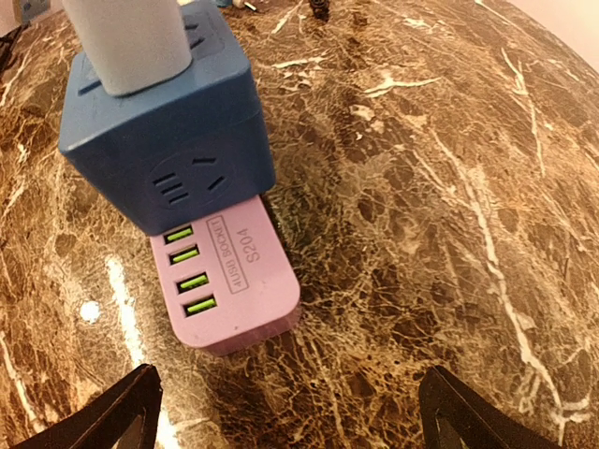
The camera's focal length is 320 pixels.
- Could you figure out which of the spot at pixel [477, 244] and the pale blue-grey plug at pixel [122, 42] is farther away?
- I think the spot at pixel [477, 244].
